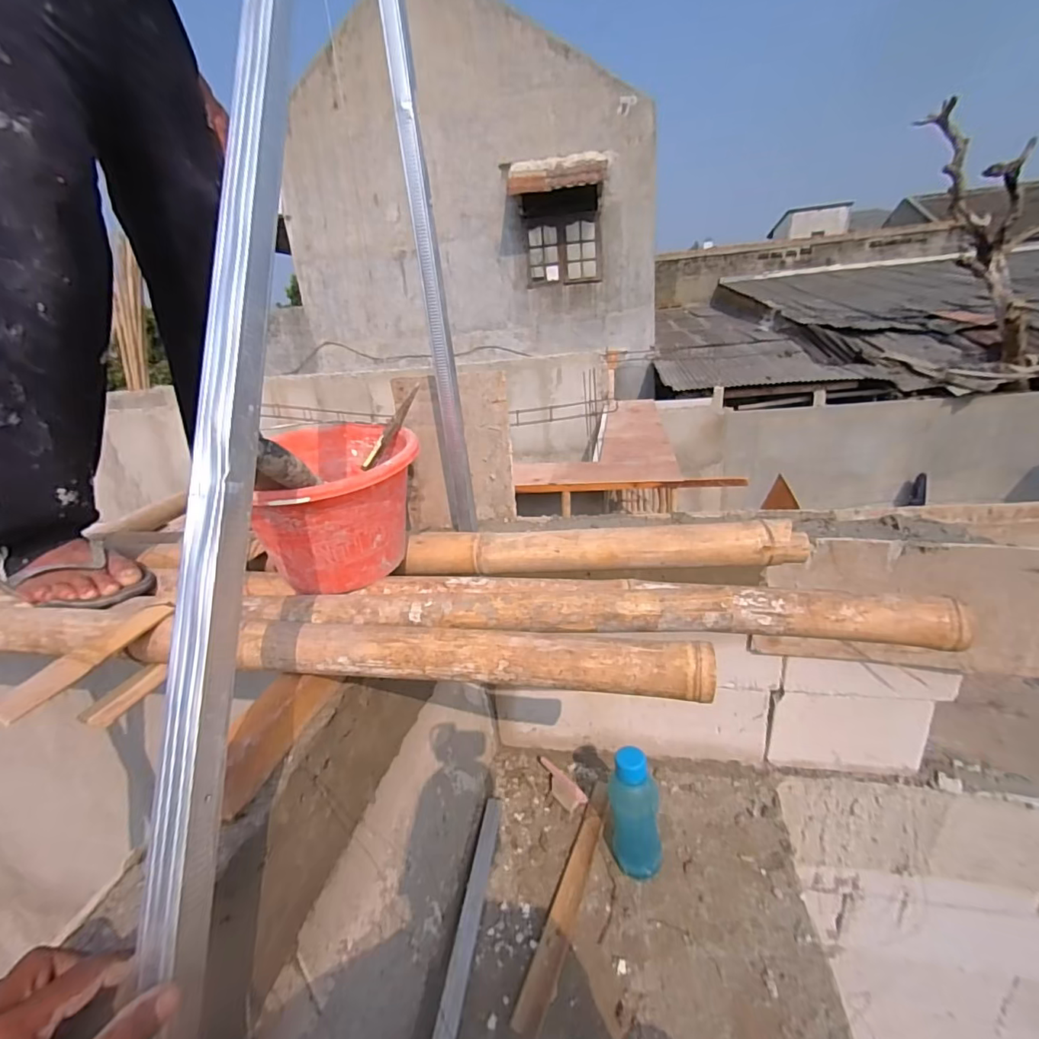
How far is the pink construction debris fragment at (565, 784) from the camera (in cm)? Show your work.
Opposite edges: (537, 756), (584, 806)
Physical span ≈ 15.3 cm
Span in the image = √((584 - 537)² + (806 - 756)²) = 69 px
Focal length ≈ 510 px
Depth = focal length × physical span / span in the image = 510 × 15.3 / 69 = 113.1 cm
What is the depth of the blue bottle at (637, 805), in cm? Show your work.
Opposite edges: (630, 745), (637, 879)
Physical span ≈ 24.4 cm
Span in the image = √((637 - 630)² + (879 - 745)²) = 134 px
Depth = focal length × physical span / span in the image = 510 × 24.4 / 134 = 92.9 cm
